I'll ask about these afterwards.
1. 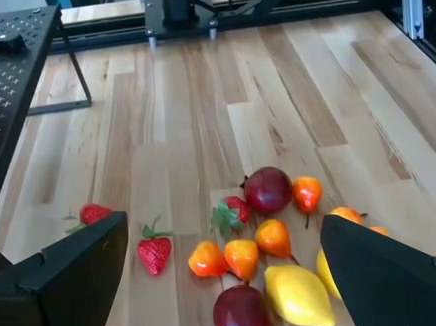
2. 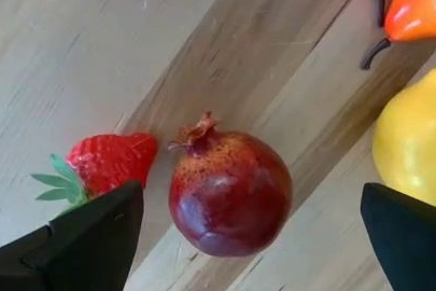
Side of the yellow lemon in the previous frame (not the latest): right.
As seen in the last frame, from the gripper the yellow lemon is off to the right.
